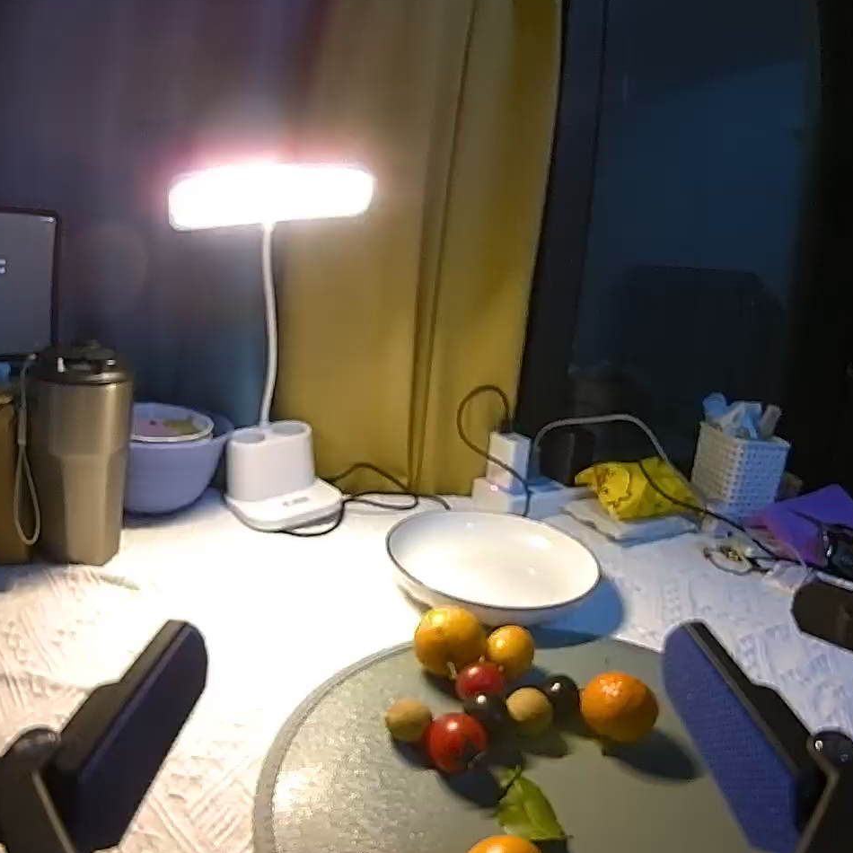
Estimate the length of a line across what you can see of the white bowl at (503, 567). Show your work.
Real span ≈ 17.2 cm
Edge pixels: (392, 563), (600, 573)
Span in pixels = √((600 − 392)² + (573 − 563)²) = 208 px
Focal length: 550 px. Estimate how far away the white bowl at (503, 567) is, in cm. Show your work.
Distance from the camera = focal length × real span ÷ span in pixels = 550 × 17.2 ÷ 208 = 45.5 cm
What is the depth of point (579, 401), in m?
0.726
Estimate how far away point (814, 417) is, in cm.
101.2
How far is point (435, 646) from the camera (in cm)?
30.8
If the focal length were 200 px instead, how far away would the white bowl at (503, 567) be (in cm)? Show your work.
Distance from the camera = focal length × real span ÷ span in pixels = 200 × 17.2 ÷ 208 = 16.5 cm
